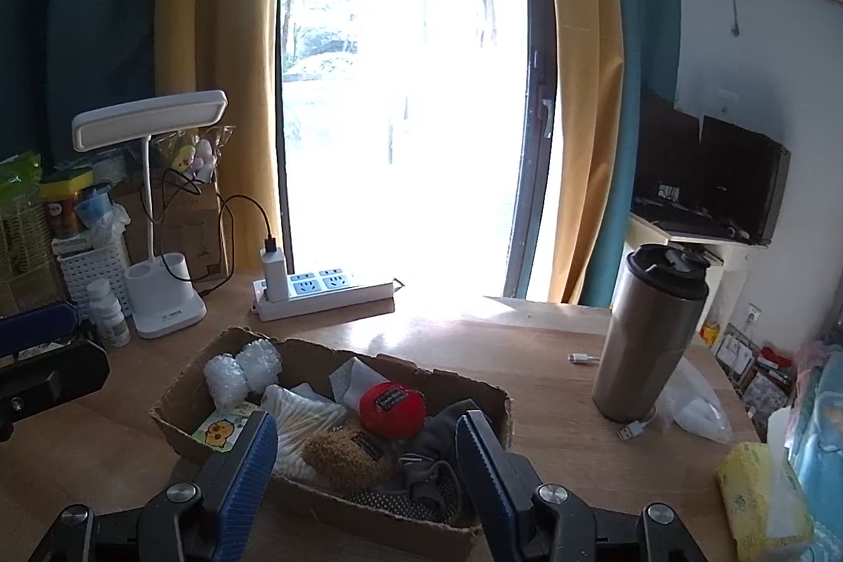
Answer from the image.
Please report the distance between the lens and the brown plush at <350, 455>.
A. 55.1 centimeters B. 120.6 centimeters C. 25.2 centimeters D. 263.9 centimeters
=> C
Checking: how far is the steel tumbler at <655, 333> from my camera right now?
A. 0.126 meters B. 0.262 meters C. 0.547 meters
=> B
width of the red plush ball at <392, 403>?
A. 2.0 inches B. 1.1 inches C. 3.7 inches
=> A
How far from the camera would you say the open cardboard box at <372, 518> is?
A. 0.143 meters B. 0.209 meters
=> B
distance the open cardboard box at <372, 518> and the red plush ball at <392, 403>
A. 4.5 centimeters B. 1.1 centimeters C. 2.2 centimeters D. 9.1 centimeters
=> D
